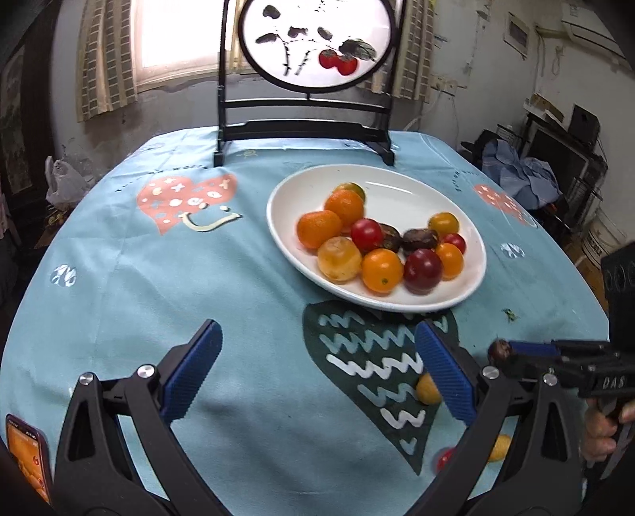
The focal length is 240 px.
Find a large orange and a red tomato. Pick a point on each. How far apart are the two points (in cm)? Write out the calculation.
Large orange: pixel (316, 226), depth ≈ 22.0 cm
Red tomato: pixel (367, 233), depth ≈ 20.9 cm
Gap across the image ≈ 4.5 cm
Depth gap = 22.0 - 20.9 = 1.1 cm
Straight-line distance = √(gap across the image² + depth gap²) = √(4.5² + 1.1²) = 4.6 cm
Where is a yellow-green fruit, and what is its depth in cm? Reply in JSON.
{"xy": [428, 395], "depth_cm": 13.7}
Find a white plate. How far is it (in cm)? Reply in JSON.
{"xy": [400, 201], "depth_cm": 33.9}
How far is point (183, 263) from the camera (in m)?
0.219
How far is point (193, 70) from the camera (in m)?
0.742
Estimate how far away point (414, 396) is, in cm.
15.1
